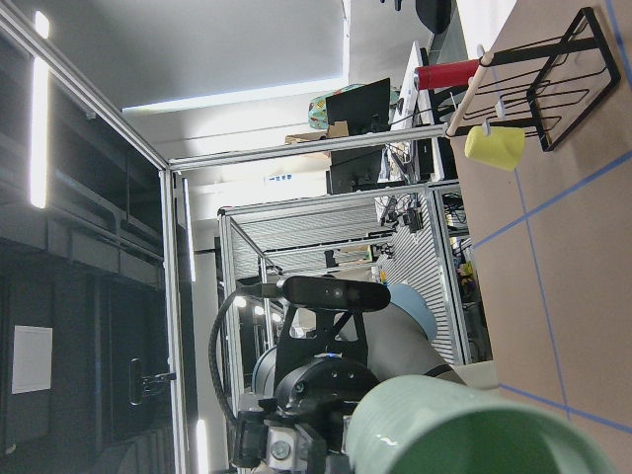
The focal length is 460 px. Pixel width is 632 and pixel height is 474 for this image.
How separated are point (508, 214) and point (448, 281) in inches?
38.01

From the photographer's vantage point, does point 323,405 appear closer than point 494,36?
Yes

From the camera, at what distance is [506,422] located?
0.185 m

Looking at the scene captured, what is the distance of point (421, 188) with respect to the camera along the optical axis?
2125mm

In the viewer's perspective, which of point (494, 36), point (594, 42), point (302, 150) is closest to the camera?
point (594, 42)

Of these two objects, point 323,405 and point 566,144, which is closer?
point 323,405

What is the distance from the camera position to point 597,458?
0.178m

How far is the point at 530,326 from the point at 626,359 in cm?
34.7

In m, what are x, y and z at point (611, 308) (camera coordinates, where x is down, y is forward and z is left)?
(0.119, 0.734, -0.478)

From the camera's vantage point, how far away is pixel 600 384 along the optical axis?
31.26 inches

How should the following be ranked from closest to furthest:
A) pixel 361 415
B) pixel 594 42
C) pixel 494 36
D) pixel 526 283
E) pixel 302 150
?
1. pixel 361 415
2. pixel 594 42
3. pixel 526 283
4. pixel 494 36
5. pixel 302 150

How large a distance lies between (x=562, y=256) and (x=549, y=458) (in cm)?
78.3

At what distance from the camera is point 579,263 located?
81.3 cm

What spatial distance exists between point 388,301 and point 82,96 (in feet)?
3.381

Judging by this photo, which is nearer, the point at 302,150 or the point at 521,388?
the point at 521,388

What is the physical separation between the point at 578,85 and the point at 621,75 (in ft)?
0.346

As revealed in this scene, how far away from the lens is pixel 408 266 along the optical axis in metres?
2.789

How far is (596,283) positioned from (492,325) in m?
0.588

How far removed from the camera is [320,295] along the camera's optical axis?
1.093 ft

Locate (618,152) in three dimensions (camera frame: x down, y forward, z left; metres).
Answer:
(-0.121, 0.662, -0.441)

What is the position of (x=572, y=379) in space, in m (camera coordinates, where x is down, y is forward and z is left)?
(0.285, 0.896, -0.505)

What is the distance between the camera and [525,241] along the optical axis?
101.9cm

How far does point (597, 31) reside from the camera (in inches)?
26.00
